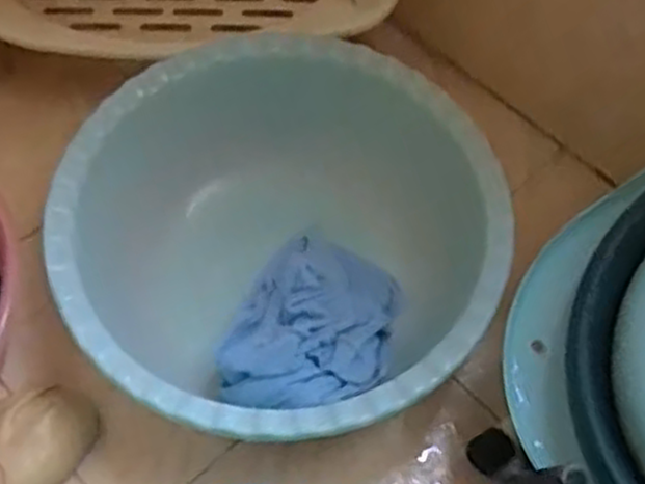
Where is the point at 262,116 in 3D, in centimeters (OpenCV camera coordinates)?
(-5.8, -12.1, 79.4)

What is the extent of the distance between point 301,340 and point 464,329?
0.131 meters

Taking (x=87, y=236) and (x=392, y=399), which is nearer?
(x=392, y=399)

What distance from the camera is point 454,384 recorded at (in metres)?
0.751

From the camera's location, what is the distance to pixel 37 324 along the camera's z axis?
741 millimetres

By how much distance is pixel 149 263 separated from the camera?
748mm

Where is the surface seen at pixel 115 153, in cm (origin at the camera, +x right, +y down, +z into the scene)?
(-18.6, -8.0, 73.6)

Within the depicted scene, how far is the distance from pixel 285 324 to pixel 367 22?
321 millimetres

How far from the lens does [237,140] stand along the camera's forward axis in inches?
31.33

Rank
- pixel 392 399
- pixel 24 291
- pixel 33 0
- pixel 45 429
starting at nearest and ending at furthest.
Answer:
pixel 392 399 < pixel 45 429 < pixel 24 291 < pixel 33 0

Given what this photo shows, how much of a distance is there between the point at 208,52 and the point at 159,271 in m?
0.209

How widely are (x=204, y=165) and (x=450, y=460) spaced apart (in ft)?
1.163

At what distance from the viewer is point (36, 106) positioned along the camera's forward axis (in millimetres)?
887

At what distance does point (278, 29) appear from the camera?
32.38 inches

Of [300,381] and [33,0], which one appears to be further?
[33,0]

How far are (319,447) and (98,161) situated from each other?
320 millimetres

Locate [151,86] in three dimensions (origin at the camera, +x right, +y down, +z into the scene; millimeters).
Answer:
(-157, -142, 751)

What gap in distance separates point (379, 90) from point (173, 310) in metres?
0.283

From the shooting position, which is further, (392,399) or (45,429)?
(45,429)

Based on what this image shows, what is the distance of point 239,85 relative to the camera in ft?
2.565

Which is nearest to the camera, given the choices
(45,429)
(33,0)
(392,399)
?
(392,399)

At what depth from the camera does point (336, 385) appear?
2.212 feet

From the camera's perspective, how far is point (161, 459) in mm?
708
